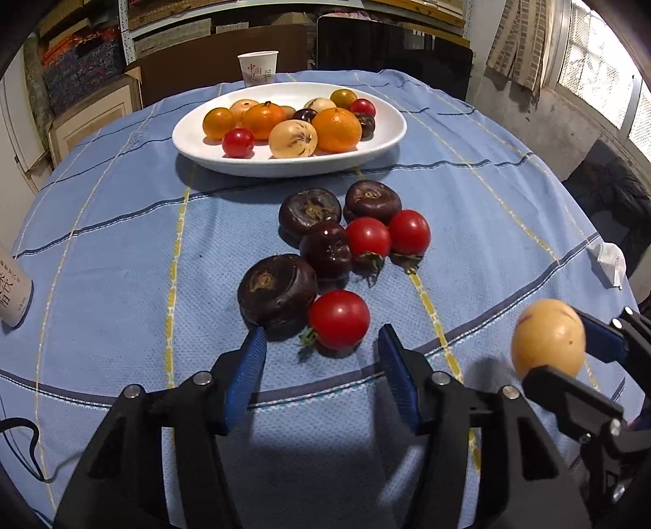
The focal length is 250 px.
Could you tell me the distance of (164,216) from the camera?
17.7cm

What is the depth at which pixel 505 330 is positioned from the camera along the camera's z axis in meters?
0.132

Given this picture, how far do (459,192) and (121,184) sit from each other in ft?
1.208

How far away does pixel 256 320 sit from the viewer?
0.118m

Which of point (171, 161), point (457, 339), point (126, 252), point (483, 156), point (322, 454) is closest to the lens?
point (322, 454)

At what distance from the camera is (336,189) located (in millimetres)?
199

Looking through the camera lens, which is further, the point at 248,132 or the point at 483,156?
the point at 483,156

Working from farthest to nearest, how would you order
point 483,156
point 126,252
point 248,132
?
point 483,156
point 248,132
point 126,252

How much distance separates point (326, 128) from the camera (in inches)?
7.67

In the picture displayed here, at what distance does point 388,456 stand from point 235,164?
7.94 inches

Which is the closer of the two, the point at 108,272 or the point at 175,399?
the point at 175,399

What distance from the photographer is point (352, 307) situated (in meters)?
0.114

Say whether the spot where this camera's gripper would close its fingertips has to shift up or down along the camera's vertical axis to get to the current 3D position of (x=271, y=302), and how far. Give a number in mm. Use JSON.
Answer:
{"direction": "up", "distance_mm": 18}

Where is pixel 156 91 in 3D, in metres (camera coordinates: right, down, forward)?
(-0.778, -0.833, 0.758)

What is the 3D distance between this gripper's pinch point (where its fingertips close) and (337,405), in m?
0.040

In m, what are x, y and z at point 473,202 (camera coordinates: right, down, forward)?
(0.147, -0.063, 0.205)

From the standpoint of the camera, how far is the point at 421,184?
214 millimetres

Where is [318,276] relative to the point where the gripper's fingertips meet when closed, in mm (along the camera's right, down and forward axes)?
(-1, -30, 1)

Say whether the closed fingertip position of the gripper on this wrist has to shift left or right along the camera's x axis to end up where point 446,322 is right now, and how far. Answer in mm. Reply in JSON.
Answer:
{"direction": "right", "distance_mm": 76}

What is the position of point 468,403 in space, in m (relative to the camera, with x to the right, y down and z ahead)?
(0.045, 0.042, 0.059)

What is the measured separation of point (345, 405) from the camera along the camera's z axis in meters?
0.110

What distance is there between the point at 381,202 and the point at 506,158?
0.290 metres

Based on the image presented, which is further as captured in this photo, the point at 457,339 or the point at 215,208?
the point at 215,208

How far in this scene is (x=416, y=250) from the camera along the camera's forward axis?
149 mm

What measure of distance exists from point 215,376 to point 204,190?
173 mm

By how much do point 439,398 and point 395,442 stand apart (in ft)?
0.181

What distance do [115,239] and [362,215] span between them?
8.16 inches
